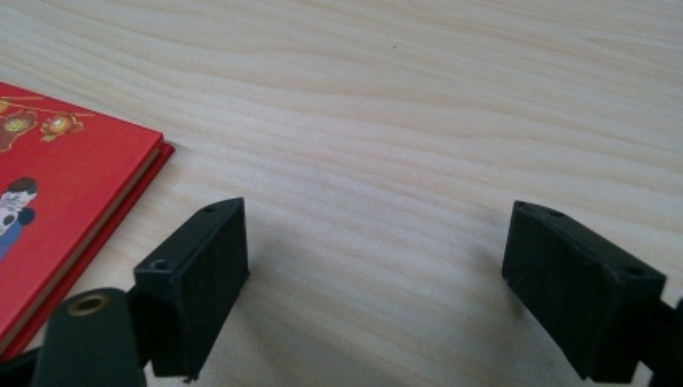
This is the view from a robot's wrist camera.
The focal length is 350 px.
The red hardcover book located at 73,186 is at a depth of 10.3 cm.
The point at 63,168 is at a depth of 10.6 cm.
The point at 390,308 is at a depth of 9.7 cm.
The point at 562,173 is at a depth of 11.9 cm.
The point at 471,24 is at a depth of 15.9 cm.
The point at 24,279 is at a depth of 8.9 cm.
